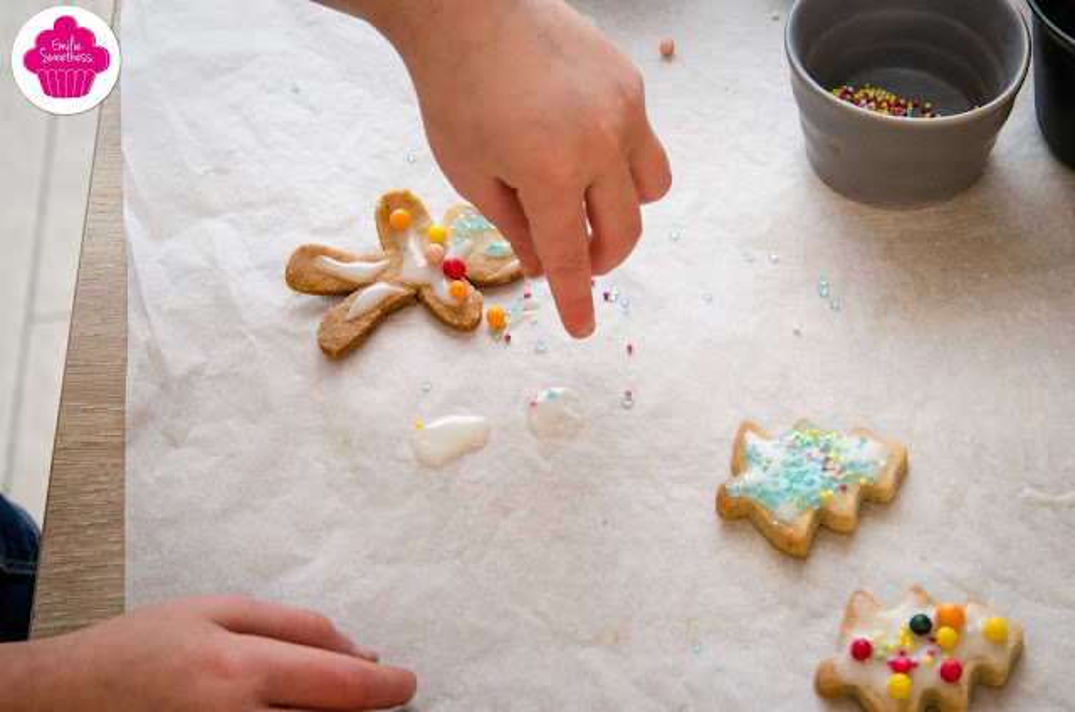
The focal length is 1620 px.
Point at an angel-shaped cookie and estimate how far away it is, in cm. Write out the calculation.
Location: (405, 271)
Endpoints: (291, 287), (508, 244)
Size in the image = sqrt((508 - 291)^2 + (287 - 244)^2) = 221 px
Real size ≈ 8.5 cm
Depth = focal length * real size / size in the image = 1620 * 8.5 / 221 = 62.3 cm
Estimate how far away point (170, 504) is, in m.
0.58
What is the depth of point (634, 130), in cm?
52.6
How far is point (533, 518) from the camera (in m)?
0.57
